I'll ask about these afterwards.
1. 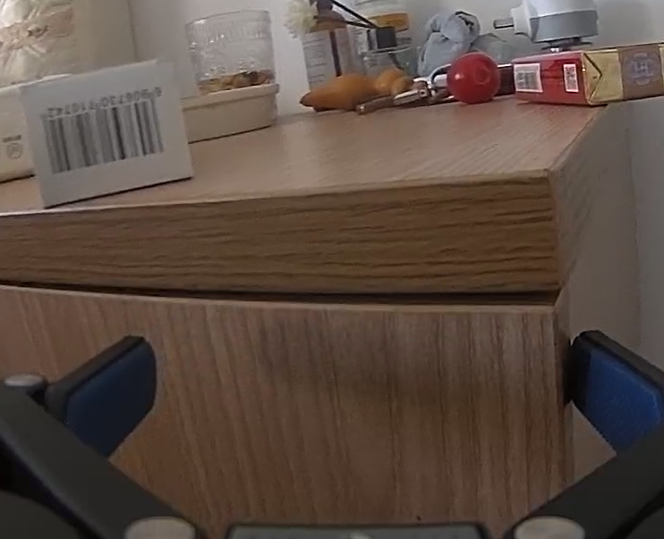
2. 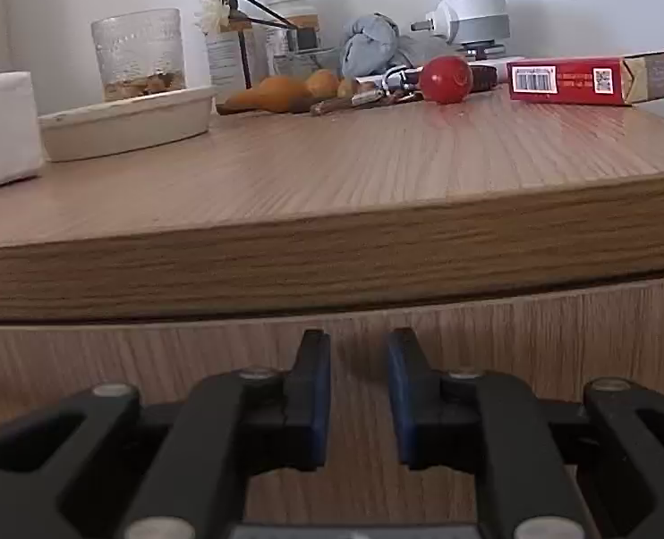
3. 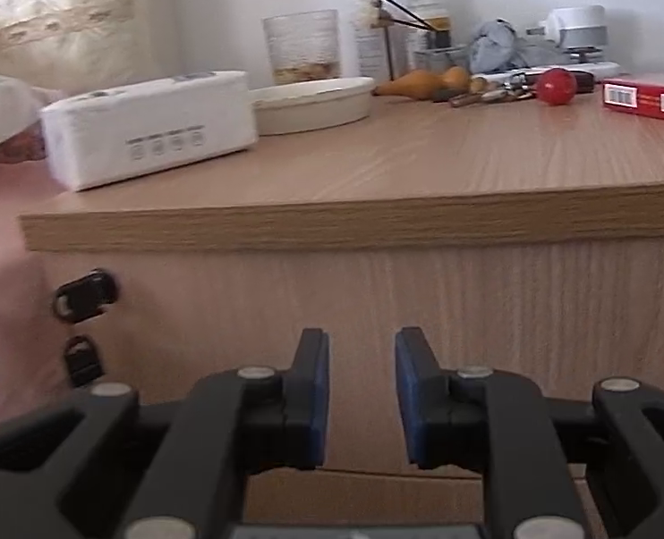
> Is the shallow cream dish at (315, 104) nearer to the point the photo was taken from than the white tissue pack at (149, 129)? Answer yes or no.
no
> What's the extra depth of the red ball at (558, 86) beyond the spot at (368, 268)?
0.148 meters
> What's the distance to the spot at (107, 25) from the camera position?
0.657 meters
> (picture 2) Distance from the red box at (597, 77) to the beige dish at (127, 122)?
0.263 meters
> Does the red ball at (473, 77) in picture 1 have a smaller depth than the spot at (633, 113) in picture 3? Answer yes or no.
yes
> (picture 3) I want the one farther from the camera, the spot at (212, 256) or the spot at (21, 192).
the spot at (21, 192)
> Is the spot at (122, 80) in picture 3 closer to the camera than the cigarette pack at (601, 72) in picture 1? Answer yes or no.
no
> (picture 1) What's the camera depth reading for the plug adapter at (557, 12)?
0.463 meters
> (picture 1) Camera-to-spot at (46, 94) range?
0.186 meters
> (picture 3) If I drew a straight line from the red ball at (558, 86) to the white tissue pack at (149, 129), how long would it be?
0.301 meters
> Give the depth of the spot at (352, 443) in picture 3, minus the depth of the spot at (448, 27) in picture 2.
-0.140 meters
